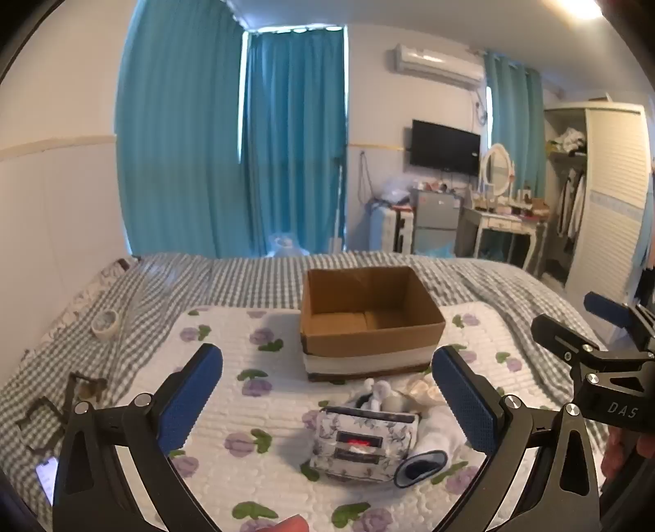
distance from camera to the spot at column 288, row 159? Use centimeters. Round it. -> The distance from the camera to the spot at column 288, row 159 is 212 centimeters.
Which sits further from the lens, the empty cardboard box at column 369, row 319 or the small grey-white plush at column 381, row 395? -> Out of the small grey-white plush at column 381, row 395 and the empty cardboard box at column 369, row 319, the one further from the camera is the empty cardboard box.
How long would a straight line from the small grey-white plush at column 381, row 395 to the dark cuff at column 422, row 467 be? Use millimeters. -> Going straight from the small grey-white plush at column 381, row 395 to the dark cuff at column 422, row 467 covers 124 millimeters.
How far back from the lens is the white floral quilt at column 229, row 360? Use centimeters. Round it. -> Relative to the camera, the white floral quilt at column 229, row 360 sits at a depth of 42 centimeters.
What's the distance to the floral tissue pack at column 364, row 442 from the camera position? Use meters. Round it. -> The distance between the lens and the floral tissue pack at column 364, row 442 is 0.23 meters.
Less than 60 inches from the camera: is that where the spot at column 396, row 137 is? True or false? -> false
